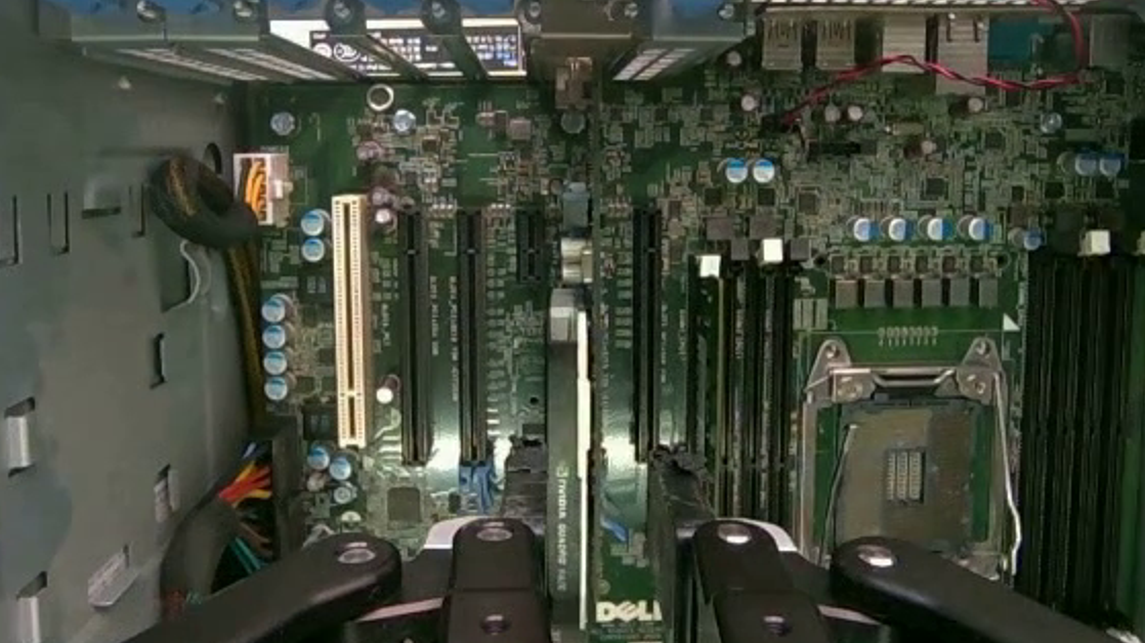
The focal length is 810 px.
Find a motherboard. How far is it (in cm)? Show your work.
Pixel: (824, 375)
Opposite edges: (264, 388), (1031, 346)
Apparent size = √((1031 - 264)² + (388 - 346)²) = 768 px
True size ≈ 27.5 cm
Depth = focal length × true size / apparent size = 810 × 27.5 / 768 = 29.0 cm
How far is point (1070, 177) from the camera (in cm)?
28.8
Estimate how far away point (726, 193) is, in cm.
28.4
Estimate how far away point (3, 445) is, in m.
0.159
